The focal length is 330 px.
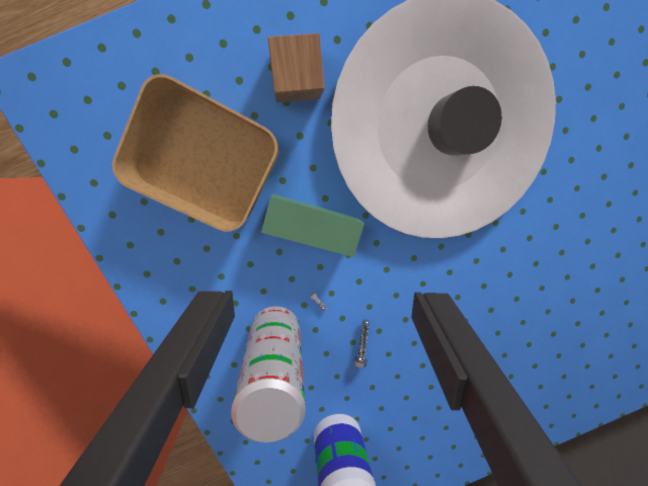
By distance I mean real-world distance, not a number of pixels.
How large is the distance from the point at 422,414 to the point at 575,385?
0.21 m

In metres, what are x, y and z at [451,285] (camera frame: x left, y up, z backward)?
(-0.145, -0.048, -0.373)

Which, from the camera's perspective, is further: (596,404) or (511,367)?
(596,404)

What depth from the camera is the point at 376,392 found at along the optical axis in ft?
1.29

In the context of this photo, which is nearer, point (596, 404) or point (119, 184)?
point (119, 184)

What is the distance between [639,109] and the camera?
35.1 cm

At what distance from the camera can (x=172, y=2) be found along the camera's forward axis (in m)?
0.28

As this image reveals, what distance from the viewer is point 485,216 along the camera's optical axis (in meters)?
0.34

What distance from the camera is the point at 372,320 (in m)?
0.37

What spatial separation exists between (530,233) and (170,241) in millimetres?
391

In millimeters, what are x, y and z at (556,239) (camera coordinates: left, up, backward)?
(-267, 4, -375)

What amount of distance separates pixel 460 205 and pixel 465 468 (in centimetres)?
35.6

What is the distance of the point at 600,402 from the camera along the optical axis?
43.5cm

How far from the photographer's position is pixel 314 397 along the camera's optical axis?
0.39 metres

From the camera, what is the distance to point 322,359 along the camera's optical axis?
0.38 m

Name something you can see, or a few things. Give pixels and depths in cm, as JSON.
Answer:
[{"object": "tray", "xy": [193, 154], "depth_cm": 31.1}, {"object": "cylinder", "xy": [465, 122], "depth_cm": 30.2}, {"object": "plate", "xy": [405, 97], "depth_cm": 31.9}, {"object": "cube", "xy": [297, 67], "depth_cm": 26.8}, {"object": "bolt", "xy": [318, 301], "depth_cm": 35.4}, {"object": "can", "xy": [270, 379], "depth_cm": 23.0}]

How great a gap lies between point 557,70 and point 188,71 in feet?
1.19

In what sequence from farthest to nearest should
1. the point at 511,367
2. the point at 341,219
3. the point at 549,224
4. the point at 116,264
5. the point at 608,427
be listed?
the point at 608,427, the point at 511,367, the point at 549,224, the point at 116,264, the point at 341,219
